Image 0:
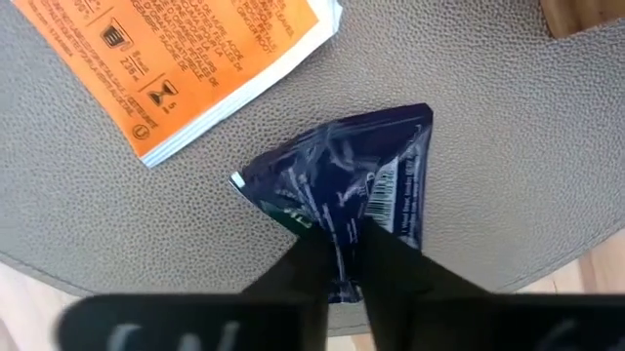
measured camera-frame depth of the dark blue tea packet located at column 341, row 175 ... 8.3 centimeters
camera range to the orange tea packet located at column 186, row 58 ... 8.5 centimeters
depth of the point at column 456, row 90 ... 9.7 centimeters
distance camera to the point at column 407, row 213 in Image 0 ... 9.0 centimeters
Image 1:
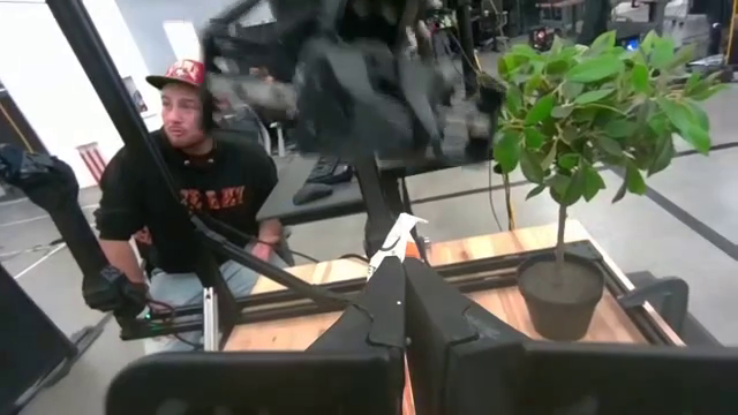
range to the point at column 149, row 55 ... 415.7 centimeters
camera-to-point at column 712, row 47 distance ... 364.3 centimeters
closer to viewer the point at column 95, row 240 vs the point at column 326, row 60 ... the point at column 326, row 60
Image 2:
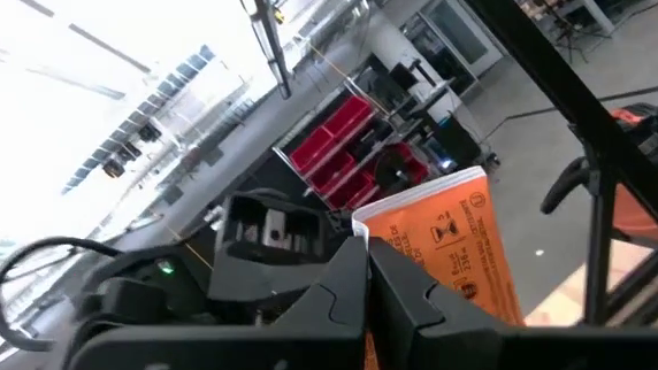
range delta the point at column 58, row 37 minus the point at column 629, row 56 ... -88.3 centimeters
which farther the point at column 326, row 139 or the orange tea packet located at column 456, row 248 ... the point at column 326, row 139
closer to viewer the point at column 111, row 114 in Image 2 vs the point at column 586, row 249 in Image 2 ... the point at column 586, row 249 in Image 2
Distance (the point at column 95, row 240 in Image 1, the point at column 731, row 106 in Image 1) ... 436.8 centimeters
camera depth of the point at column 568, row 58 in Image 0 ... 9.9 centimeters
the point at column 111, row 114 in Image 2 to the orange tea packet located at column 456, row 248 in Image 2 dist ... 396.7 centimeters
